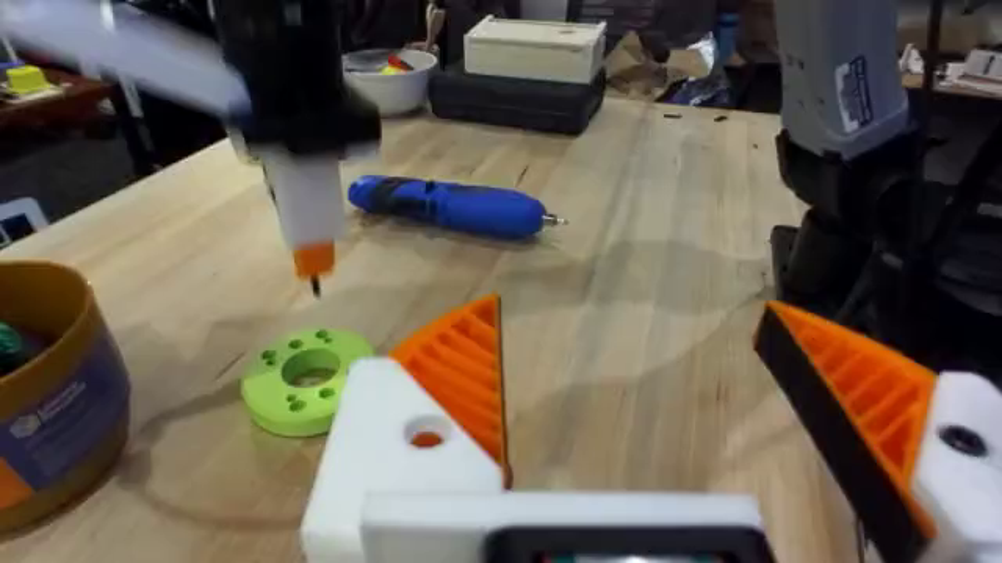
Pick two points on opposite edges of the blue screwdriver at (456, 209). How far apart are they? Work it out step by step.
True size: about 4.3 cm
Opposite edges: (454, 229), (460, 185)
Size in the image = sqrt((460 - 454)^2 + (229 - 185)^2) = 44 px
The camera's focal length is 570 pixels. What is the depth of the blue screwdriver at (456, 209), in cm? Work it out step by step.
Depth = focal length * true size / size in the image = 570 * 4.3 / 44 = 55.7 cm
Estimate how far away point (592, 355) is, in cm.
42.4
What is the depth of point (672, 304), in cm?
47.6
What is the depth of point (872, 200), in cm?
37.9
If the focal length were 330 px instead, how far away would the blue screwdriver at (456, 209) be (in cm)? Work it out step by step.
Depth = focal length * true size / size in the image = 330 * 4.3 / 44 = 32.2 cm
